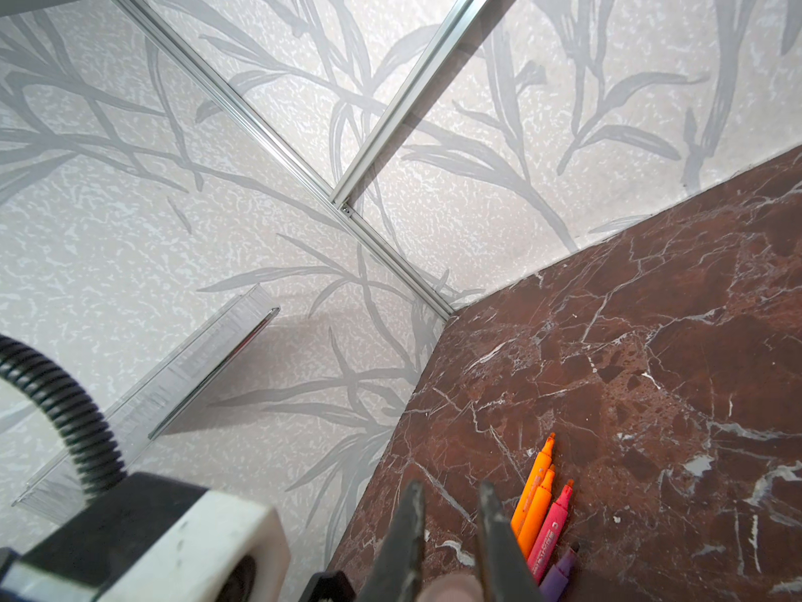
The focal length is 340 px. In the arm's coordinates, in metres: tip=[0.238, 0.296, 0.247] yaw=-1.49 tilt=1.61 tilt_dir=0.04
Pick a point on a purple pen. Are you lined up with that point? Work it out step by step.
Purple pen: at (559, 571)
Spot straight below the gripper: (441, 497)
Offset right in the picture: about -0.093 m (measured in the arm's xy plane; from this camera angle, the point appears right of the landing spot)
Offset up in the picture: about 0.109 m (measured in the arm's xy plane; from this camera angle, the point appears below the landing spot)
Picture right, in the arm's axes = (cos(yaw), sin(yaw)) = (cos(-1.49), sin(-1.49)) = (0.081, -0.997)
Picture up, in the arm's axes = (-sin(yaw), cos(yaw)) = (0.997, 0.081)
Move = offset right * picture right + offset up * picture up = -0.093 * (0.081, -0.997) + 0.109 * (0.997, 0.081) = (0.101, 0.102) m
Target = tip + move = (0.238, 0.296) + (0.101, 0.102) = (0.339, 0.398) m
Length of the move = sqrt(0.101^2 + 0.102^2) = 0.144 m
Lined up (within 0.02 m)? 0.144 >= 0.02, so no
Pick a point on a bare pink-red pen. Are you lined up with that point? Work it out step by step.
Bare pink-red pen: at (552, 525)
Spot straight below the gripper: (441, 497)
Offset right in the picture: about -0.087 m (measured in the arm's xy plane; from this camera angle, the point appears right of the landing spot)
Offset up in the picture: about 0.142 m (measured in the arm's xy plane; from this camera angle, the point appears below the landing spot)
Picture right, in the arm's axes = (cos(yaw), sin(yaw)) = (cos(-1.49), sin(-1.49)) = (0.081, -0.997)
Picture up, in the arm's axes = (-sin(yaw), cos(yaw)) = (0.997, 0.081)
Move = offset right * picture right + offset up * picture up = -0.087 * (0.081, -0.997) + 0.142 * (0.997, 0.081) = (0.135, 0.098) m
Target = tip + move = (0.238, 0.296) + (0.135, 0.098) = (0.373, 0.394) m
Length of the move = sqrt(0.135^2 + 0.098^2) = 0.167 m
Lined up (within 0.02 m)? 0.167 >= 0.02, so no
